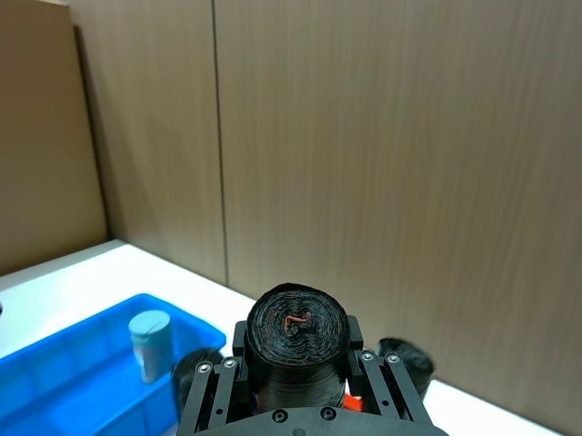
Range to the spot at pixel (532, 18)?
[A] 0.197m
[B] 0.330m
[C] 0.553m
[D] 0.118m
B
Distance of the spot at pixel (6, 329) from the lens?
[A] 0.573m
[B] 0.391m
A
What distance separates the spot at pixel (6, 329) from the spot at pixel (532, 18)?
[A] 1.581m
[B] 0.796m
B
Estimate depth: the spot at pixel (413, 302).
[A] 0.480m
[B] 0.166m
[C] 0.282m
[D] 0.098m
A
